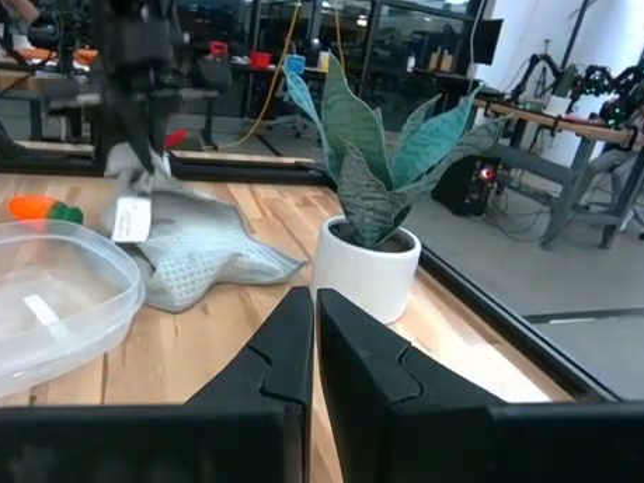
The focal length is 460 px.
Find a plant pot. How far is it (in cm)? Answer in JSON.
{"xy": [372, 274], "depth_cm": 41.5}
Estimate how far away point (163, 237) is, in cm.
43.7
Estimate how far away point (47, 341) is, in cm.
28.2
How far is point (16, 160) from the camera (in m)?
0.67
